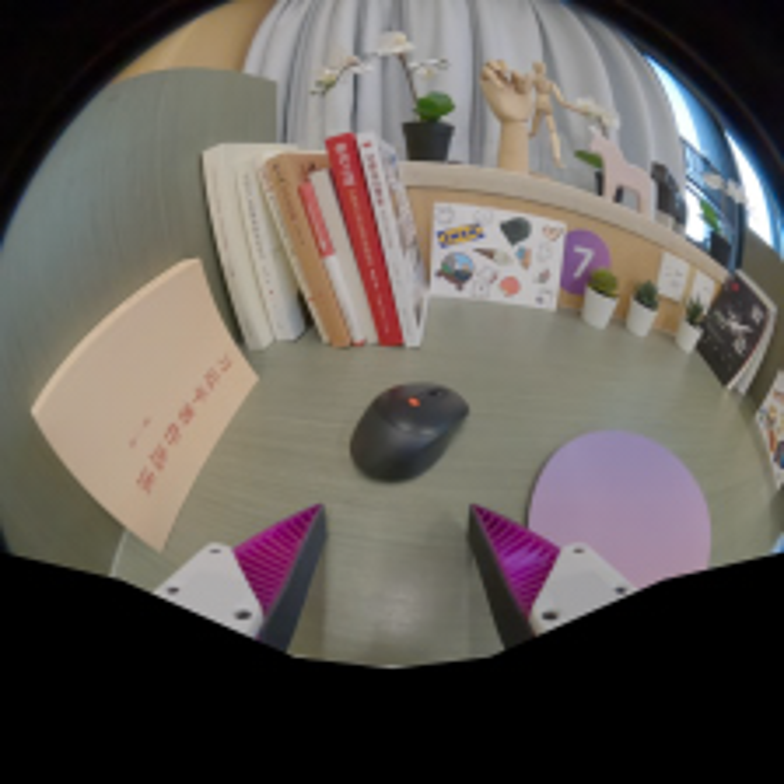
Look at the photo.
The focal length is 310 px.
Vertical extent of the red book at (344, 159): 0.230 m
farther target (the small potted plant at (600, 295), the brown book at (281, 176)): The small potted plant
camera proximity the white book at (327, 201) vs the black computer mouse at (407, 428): The black computer mouse
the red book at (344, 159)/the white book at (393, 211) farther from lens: The white book
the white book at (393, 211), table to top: 0.229 m
